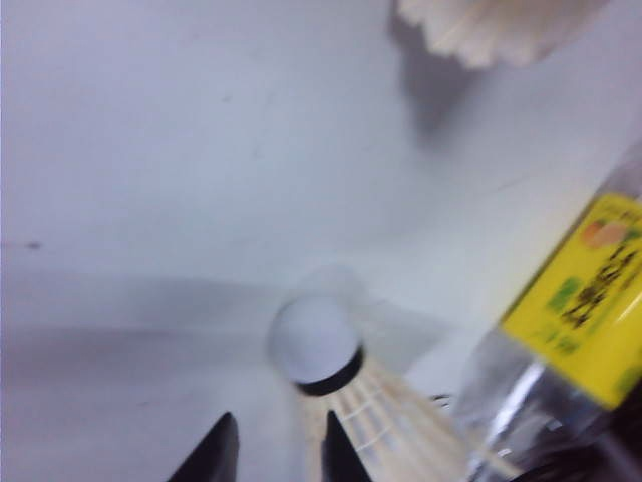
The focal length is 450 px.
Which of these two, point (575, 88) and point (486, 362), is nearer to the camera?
point (575, 88)

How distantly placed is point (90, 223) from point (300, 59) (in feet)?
0.213

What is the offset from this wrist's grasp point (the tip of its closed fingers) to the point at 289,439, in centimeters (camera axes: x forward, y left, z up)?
(9.6, 0.7, -4.6)

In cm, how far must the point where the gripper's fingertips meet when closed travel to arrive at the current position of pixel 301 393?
5.4

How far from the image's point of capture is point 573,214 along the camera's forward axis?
230mm

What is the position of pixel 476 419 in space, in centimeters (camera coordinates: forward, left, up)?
(24.1, -7.9, -9.4)

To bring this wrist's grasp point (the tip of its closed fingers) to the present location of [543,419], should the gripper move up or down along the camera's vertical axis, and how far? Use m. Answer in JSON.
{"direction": "down", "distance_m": 0.047}

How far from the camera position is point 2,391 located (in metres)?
0.116

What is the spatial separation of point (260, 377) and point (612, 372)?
154 millimetres

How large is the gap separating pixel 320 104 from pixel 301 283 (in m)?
0.059

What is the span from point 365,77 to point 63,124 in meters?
0.077

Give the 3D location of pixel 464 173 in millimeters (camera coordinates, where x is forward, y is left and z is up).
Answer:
(171, -52, 25)

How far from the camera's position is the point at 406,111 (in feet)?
0.467

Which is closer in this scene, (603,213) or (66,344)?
(66,344)

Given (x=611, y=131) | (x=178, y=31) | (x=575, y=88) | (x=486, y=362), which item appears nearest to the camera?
(x=178, y=31)

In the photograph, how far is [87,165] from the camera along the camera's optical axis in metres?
0.102

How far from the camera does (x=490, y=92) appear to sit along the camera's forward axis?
0.158m

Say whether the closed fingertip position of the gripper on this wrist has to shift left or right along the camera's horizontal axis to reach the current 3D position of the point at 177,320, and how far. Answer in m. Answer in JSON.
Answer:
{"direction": "left", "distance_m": 0.035}

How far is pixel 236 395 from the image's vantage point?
162 millimetres

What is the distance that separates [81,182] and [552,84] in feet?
0.537

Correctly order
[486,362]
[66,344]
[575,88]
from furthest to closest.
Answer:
[486,362]
[575,88]
[66,344]

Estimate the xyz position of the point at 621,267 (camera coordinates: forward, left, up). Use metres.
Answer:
(0.205, -0.132, -0.013)

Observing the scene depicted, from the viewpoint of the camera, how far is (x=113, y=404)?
0.136 metres

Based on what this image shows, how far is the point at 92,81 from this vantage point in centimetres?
9.5

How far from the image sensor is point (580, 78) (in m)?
0.181

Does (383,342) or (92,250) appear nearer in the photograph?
(92,250)

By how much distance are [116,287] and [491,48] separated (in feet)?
0.363
